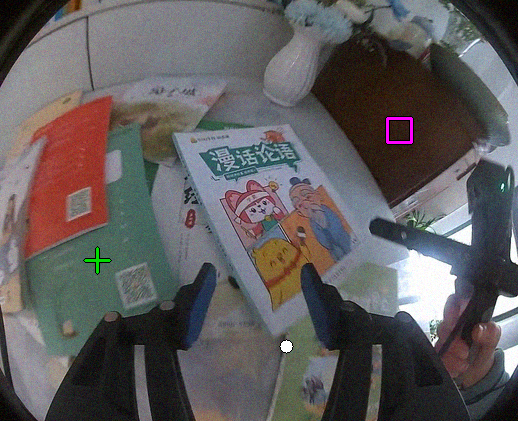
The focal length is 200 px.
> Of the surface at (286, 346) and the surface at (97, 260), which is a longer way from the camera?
surface at (286, 346)
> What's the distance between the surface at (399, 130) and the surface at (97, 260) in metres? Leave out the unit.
0.448
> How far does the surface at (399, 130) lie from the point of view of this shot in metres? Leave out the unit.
0.265
